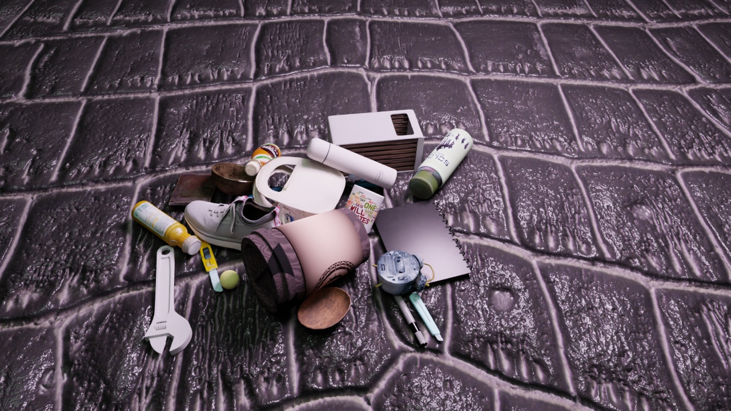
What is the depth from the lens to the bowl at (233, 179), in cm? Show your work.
Opposite edges: (212, 178), (254, 178)
Physical span across the line of sight ≈ 10.4 cm
Span in the image = 254 - 212 = 42 px
Focal length ≈ 520 px
Distance = focal length × physical span / span in the image = 520 × 10.4 / 42 = 128.8 cm
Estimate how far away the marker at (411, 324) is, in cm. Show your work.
Opposite edges: (396, 295), (425, 346)
Physical span across the line of sight ≈ 11.9 cm
Span in the image = √((425 - 396)² + (346 - 295)²) = 59 px
Distance = focal length × physical span / span in the image = 520 × 11.9 / 59 = 104.9 cm
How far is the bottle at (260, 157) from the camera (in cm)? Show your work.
Opposite edges: (245, 171), (277, 145)
Physical span across the line of sight ≈ 10.3 cm
Span in the image = √((277 - 245)² + (171 - 145)²) = 41 px
Distance = focal length × physical span / span in the image = 520 × 10.3 / 41 = 130.6 cm
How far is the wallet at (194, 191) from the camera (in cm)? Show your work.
Opposite edges: (173, 189), (214, 189)
Physical span across the line of sight ≈ 10.0 cm
Span in the image = 214 - 173 = 41 px
Distance = focal length × physical span / span in the image = 520 × 10.0 / 41 = 126.8 cm
